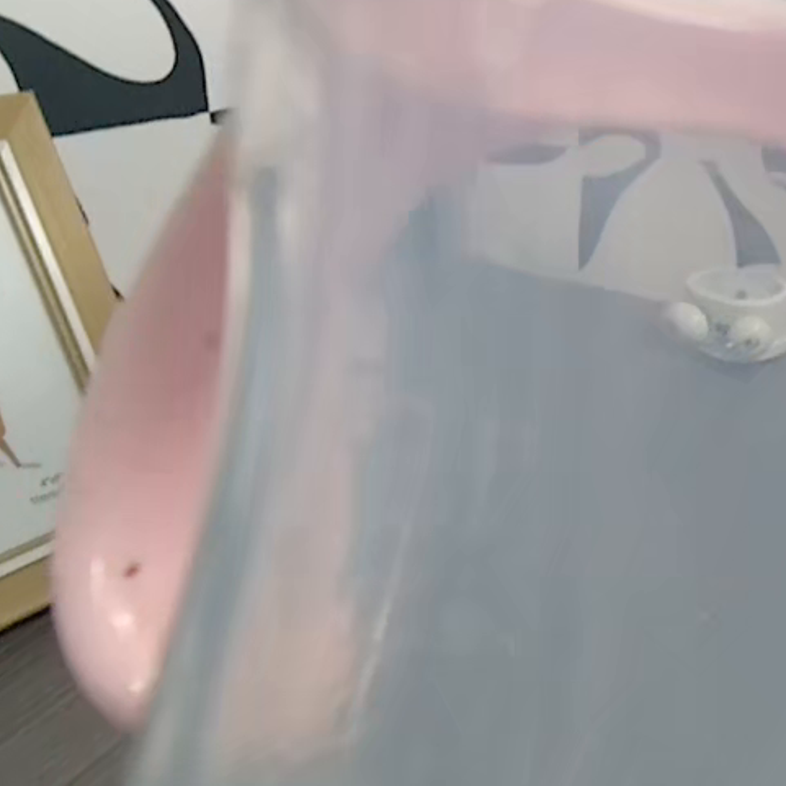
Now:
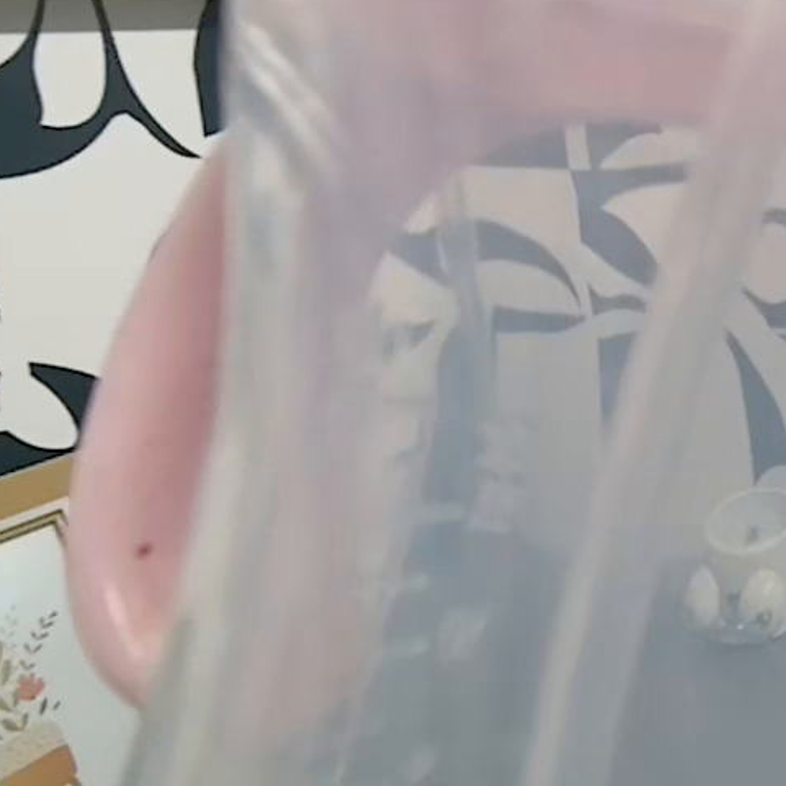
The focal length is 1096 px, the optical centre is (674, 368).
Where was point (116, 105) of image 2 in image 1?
out of view
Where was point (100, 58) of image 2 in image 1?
out of view
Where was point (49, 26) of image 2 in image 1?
out of view
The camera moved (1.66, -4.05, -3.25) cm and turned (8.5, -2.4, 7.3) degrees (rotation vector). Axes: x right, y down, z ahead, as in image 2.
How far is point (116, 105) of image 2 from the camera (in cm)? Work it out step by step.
Same point in image 1: out of view, so can't triangulate
Depth by eye ~ 68.4 cm
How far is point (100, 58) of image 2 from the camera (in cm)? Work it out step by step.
Same point in image 1: out of view, so can't triangulate
Depth by eye ~ 67.3 cm
